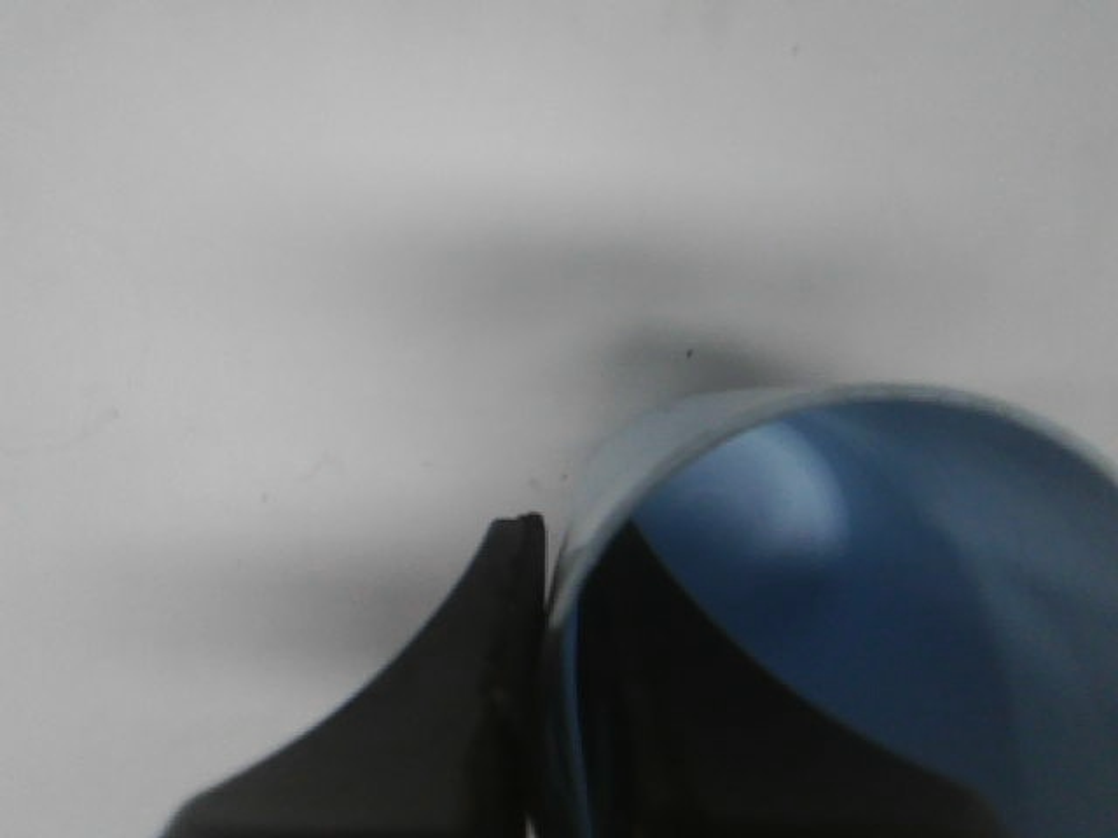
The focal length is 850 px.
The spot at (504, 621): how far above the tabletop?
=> Around 93 millimeters.
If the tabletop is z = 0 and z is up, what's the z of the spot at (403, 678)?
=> Around 105 millimeters.
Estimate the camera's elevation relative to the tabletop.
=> Around 182 millimeters.
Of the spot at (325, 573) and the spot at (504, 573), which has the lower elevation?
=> The spot at (325, 573).
